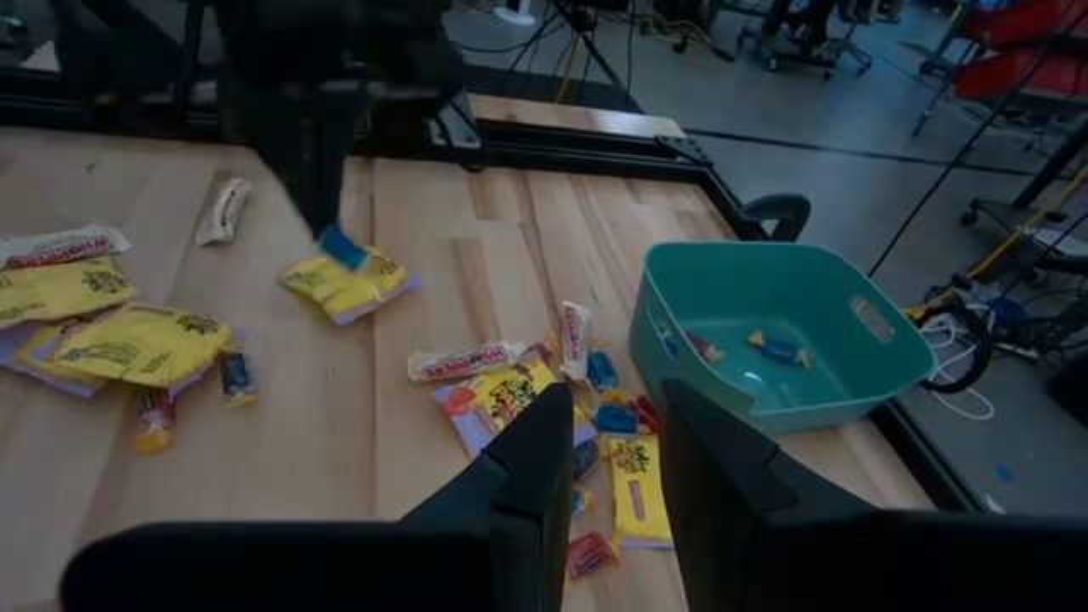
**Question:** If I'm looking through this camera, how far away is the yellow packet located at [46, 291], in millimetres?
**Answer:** The camera is 338 mm from the yellow packet located at [46, 291].

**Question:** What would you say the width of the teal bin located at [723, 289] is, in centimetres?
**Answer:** Just about 22 cm.

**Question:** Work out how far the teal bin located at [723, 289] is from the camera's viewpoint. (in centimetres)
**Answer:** The depth is 48 cm.

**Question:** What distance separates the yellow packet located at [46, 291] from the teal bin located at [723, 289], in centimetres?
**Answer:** roughly 48 cm

